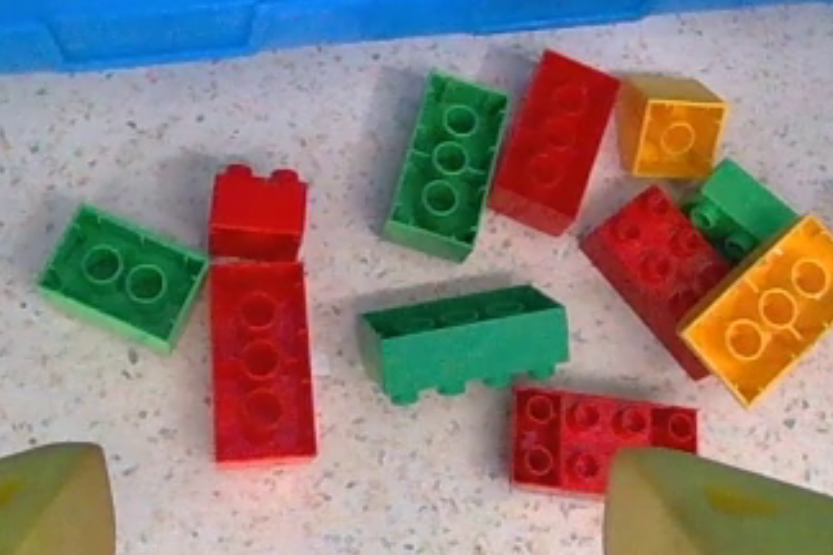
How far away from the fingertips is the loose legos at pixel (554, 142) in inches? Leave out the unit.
11.3

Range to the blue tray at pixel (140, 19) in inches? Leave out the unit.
13.1

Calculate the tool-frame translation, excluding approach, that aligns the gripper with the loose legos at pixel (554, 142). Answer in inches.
2.8 to the right, then 3.9 down

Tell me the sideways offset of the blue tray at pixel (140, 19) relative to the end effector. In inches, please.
2.9 to the left

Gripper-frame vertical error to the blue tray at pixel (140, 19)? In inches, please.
1.8 down

